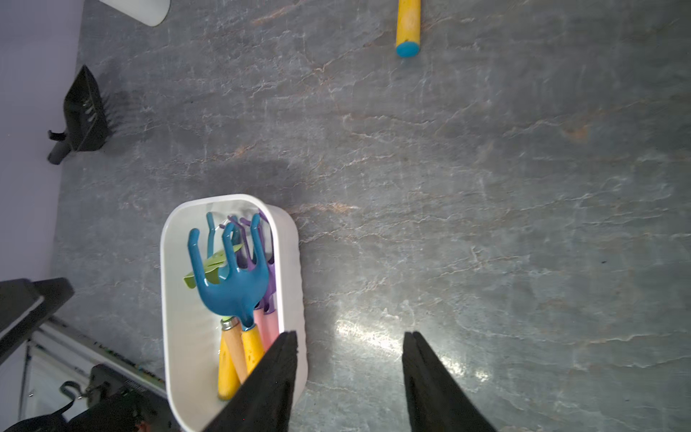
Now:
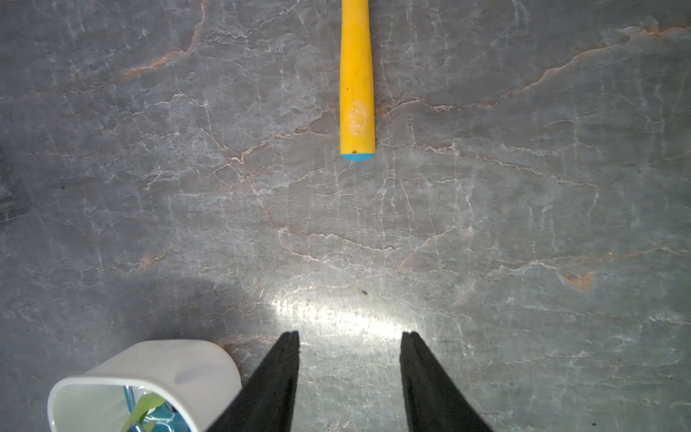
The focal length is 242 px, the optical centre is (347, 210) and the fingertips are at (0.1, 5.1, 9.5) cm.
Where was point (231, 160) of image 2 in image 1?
[316, 70]
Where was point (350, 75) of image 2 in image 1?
out of view
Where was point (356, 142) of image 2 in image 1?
[408, 34]
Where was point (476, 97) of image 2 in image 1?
[491, 10]
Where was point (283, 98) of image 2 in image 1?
[357, 25]
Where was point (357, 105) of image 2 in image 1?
[410, 11]
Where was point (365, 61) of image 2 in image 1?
out of view
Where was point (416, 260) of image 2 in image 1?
[446, 129]
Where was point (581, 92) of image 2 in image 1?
out of view
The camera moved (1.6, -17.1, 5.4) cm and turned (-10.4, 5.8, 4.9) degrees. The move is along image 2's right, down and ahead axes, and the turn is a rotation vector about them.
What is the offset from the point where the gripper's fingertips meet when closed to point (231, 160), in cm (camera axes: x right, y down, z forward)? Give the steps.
Match in image 1: (316, 70)
Lens distortion: small, but non-square pixels can throw off triangulation
Estimated depth ≈ 21.1 cm
Right of the camera ≈ -10.1 cm
Down from the camera ≈ -4.0 cm
From the fingertips = (right, down, depth) - fingertips = (-10.1, -4.0, 21.1) - (0.1, 5.1, 9.5) = (-10.2, -9.1, 11.6) cm
Would closing now pinch that exact spot? no
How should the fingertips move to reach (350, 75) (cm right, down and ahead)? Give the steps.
Match in image 1: out of view, so can't triangulate
Estimated depth ≈ 15.6 cm
Right of the camera ≈ 0.2 cm
Down from the camera ≈ -8.1 cm
From the fingertips = (right, down, depth) - fingertips = (0.2, -8.1, 15.6) - (0.1, 5.1, 9.5) = (0.1, -13.2, 6.1) cm
Would closing now pinch that exact spot? no
